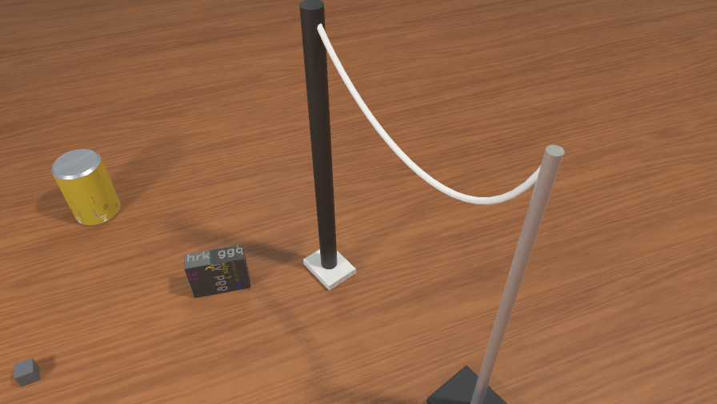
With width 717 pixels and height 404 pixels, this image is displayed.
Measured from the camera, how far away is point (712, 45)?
133.7 cm

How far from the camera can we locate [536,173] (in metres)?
0.410

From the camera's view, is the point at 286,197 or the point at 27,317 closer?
the point at 27,317

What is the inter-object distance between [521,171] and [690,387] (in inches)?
17.40

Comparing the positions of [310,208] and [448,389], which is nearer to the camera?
[448,389]

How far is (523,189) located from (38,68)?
1.257 m

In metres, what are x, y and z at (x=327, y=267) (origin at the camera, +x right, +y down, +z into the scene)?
(-0.046, 0.098, 0.822)

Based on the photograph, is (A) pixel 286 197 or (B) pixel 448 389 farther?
(A) pixel 286 197

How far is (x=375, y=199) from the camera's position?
954 millimetres

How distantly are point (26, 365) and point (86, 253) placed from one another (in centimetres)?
20.8

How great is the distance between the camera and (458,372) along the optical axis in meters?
0.704

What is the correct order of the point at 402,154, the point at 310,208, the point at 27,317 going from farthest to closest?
the point at 310,208, the point at 27,317, the point at 402,154

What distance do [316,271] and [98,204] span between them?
37.7 centimetres

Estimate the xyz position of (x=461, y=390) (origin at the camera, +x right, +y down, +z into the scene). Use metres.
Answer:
(0.129, 0.236, 0.685)

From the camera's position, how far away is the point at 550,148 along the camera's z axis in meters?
0.391

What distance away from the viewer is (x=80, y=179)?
84.3 cm

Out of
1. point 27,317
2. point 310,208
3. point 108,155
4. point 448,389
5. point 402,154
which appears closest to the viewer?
point 402,154

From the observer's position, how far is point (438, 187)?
51.6 cm

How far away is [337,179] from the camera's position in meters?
0.992

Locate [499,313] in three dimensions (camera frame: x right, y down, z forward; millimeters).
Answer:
(135, 107, 525)

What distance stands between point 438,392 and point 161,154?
2.248 feet

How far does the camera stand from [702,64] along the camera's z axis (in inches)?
50.11

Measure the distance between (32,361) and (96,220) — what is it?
0.261 meters
